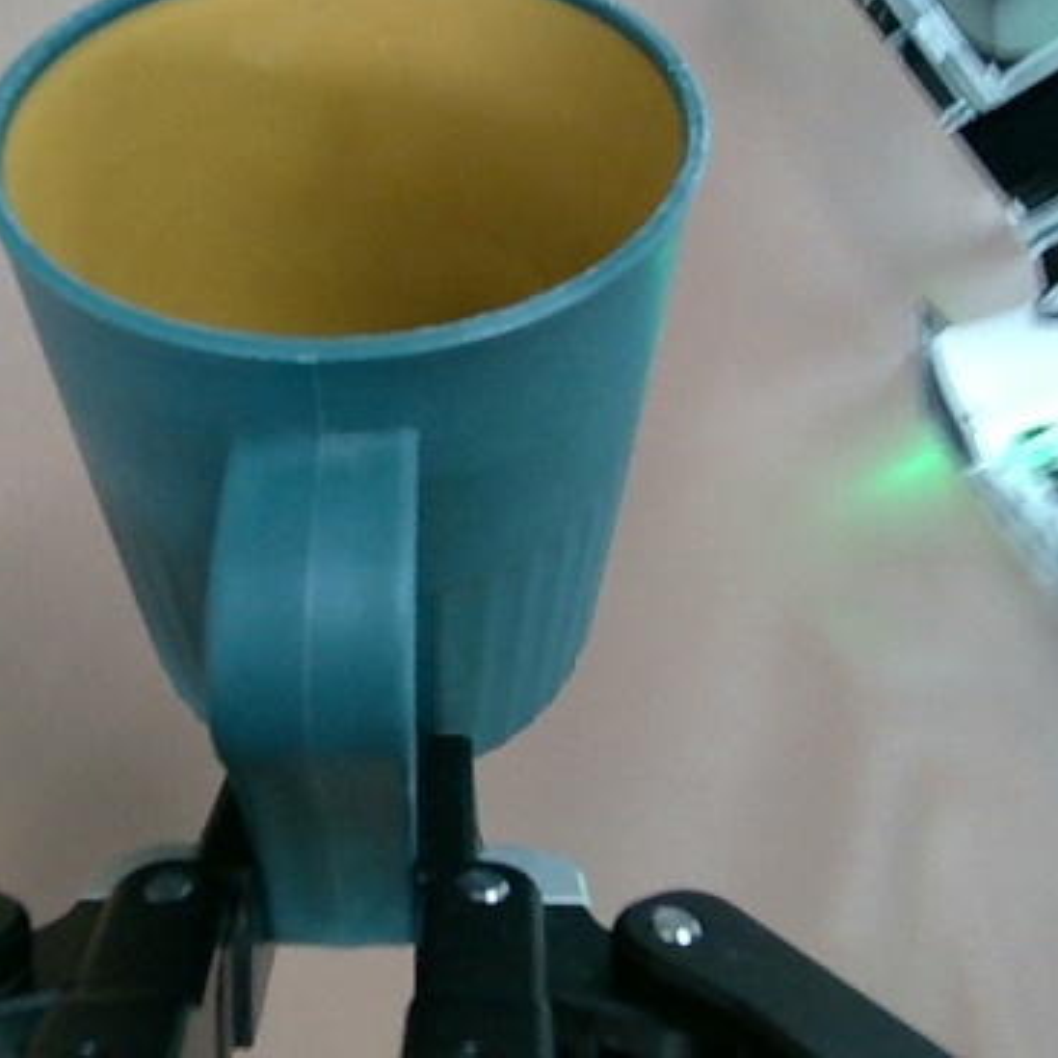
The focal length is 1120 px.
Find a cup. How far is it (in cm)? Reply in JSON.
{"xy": [333, 206], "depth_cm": 16.5}
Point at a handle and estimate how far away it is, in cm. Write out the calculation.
Location: (313, 617)
Edges: (209, 686), (414, 688)
Span in pixels = √((414 − 209)² + (688 − 686)²) = 205 px
Real span ≈ 1.8 cm
Depth = focal length × real span ÷ span in pixels = 1120 × 1.8 ÷ 205 = 9.8 cm
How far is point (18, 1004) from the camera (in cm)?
10.6
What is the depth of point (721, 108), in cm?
89.5
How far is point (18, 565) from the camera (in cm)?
30.4
